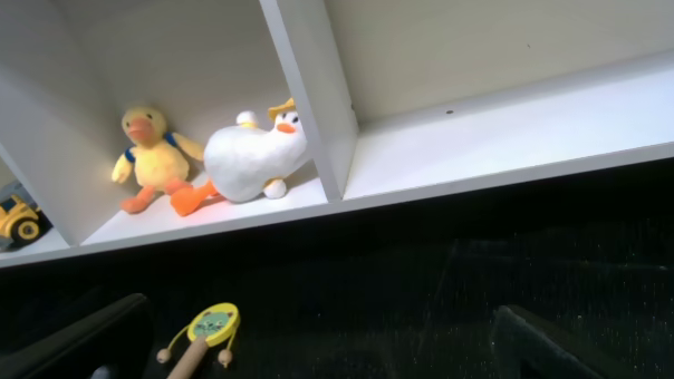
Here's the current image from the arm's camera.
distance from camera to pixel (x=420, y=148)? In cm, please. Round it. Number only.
37
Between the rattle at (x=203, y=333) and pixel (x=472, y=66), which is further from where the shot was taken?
pixel (x=472, y=66)
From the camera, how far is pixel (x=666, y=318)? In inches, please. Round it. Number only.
10
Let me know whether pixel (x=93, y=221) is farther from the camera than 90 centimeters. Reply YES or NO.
NO.
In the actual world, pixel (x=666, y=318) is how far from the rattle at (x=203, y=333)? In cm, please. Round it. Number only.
35
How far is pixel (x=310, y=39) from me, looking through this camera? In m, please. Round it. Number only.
0.32
